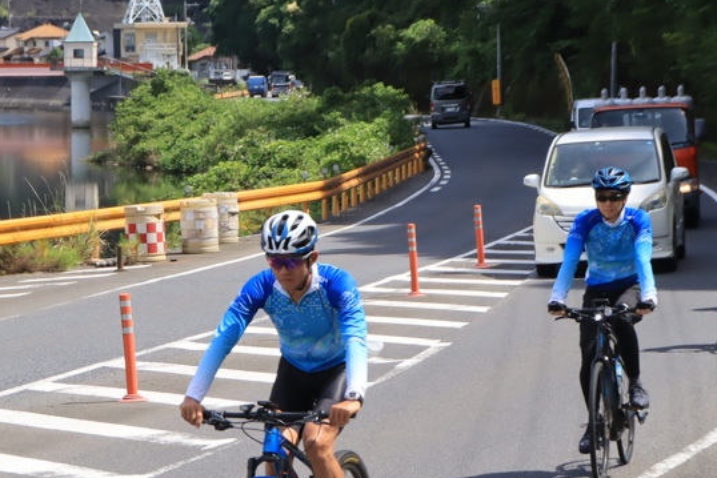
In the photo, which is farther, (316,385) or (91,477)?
(91,477)

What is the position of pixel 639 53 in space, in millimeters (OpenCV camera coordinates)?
(9072, -6055, 49321)

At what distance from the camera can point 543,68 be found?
241 ft

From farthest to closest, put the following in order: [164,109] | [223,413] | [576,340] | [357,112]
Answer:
[164,109]
[357,112]
[576,340]
[223,413]

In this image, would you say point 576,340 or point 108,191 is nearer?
point 576,340

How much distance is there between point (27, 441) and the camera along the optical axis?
34.9 ft

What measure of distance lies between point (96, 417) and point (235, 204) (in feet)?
51.4

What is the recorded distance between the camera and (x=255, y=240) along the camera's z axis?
28397 mm

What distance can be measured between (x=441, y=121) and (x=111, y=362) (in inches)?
2124

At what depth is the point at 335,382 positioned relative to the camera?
6.33m

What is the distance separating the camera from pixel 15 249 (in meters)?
24.3

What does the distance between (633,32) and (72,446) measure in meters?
38.2

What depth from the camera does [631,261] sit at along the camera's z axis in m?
9.58

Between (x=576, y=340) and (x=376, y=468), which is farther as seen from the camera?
(x=576, y=340)

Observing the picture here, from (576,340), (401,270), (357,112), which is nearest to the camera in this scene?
(576,340)

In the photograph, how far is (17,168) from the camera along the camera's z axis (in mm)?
72977

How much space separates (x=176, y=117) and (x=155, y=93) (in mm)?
6536

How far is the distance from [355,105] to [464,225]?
27.7 m

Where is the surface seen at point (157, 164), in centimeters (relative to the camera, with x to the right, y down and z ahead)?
(-921, -342, 6749)

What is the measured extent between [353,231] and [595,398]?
20075 mm

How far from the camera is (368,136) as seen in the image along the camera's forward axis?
44974 millimetres

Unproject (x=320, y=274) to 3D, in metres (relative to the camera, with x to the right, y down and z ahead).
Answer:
(-0.16, 0.15, 6.27)

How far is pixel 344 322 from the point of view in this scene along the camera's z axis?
6272mm
